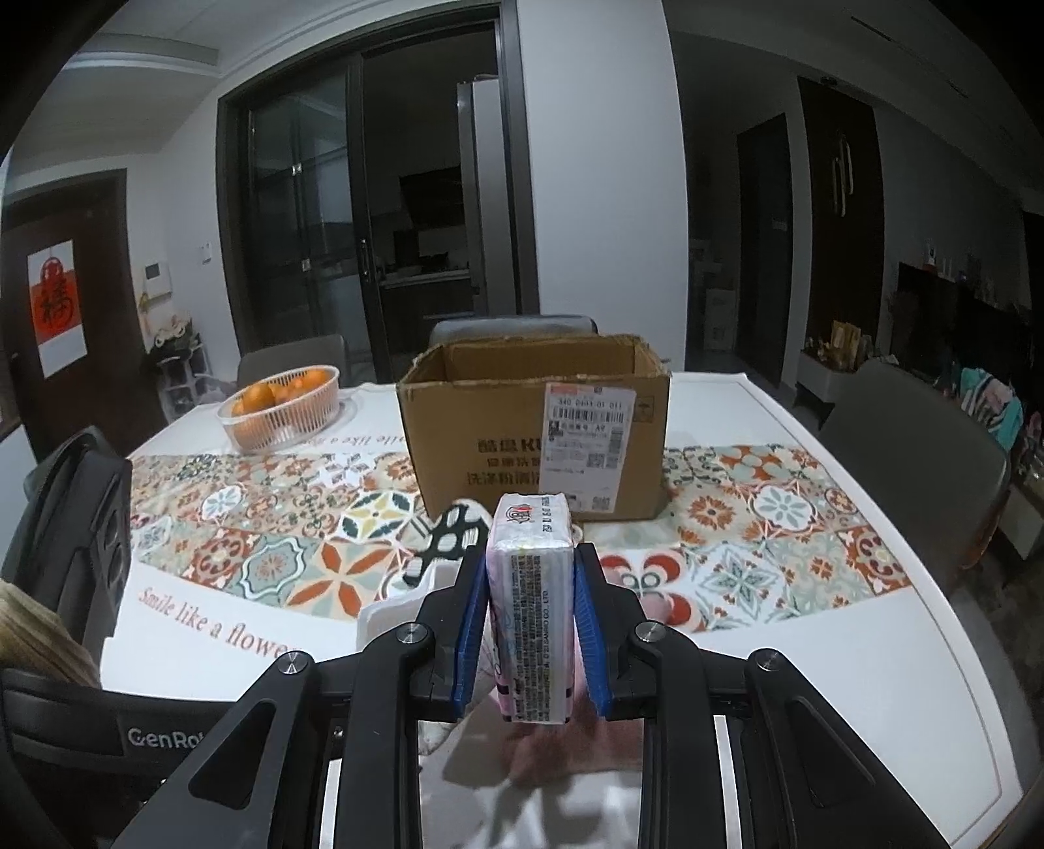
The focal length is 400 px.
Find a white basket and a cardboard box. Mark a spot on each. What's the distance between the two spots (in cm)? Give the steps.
White basket: at (288, 422), depth ~ 57.8 cm
Cardboard box: at (473, 402), depth ~ 32.9 cm
Difference across the image ~ 34.9 cm
Depth difference = 57.8 - 32.9 = 24.9 cm
Total distance = sqrt(difference across the image**2 + depth difference**2) = sqrt(34.9**2 + 24.9**2) = 42.9 cm
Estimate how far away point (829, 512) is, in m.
0.35
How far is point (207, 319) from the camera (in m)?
1.57
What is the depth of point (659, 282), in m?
1.39
